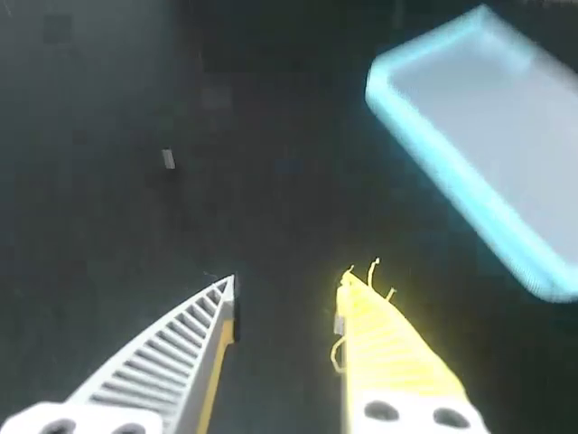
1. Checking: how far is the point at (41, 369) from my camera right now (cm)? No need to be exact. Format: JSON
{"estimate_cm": 24}
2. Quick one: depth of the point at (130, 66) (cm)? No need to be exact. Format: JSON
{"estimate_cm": 34}
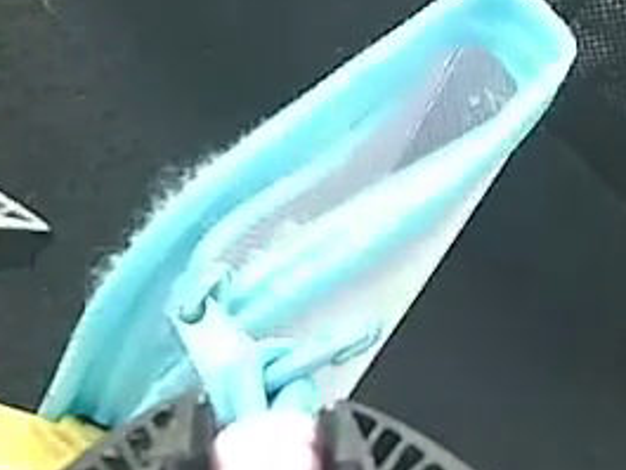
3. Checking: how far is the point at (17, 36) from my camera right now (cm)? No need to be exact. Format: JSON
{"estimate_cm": 45}
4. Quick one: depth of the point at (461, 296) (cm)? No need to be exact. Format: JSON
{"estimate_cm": 45}
